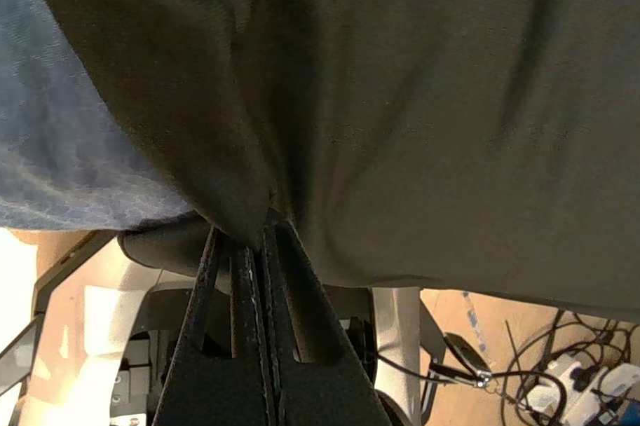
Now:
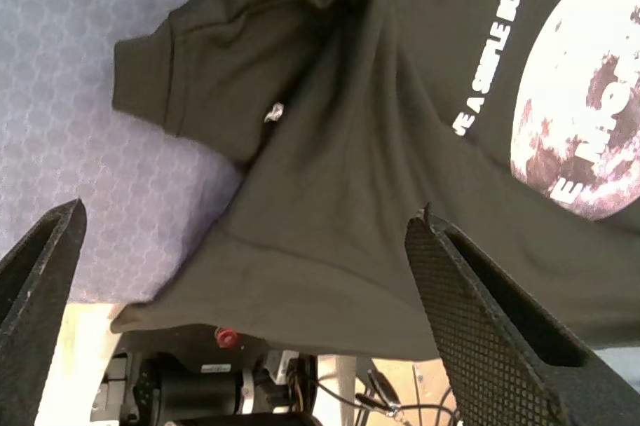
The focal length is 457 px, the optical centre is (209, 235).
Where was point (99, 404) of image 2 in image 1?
[120, 395]
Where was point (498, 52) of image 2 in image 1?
out of view
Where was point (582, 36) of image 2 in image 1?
out of view
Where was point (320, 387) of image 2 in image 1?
[380, 359]
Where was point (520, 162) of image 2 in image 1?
out of view
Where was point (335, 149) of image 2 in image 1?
out of view
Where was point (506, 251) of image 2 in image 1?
out of view
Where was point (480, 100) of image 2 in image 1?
out of view
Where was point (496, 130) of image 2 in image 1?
out of view
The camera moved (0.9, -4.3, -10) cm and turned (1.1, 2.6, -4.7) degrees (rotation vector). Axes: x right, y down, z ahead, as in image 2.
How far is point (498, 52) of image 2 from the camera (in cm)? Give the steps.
In image 1: out of view, so can't triangulate
Depth by eye ≈ 18.6 cm
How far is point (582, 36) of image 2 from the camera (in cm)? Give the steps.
In image 1: out of view, so can't triangulate
Depth by eye ≈ 19.5 cm
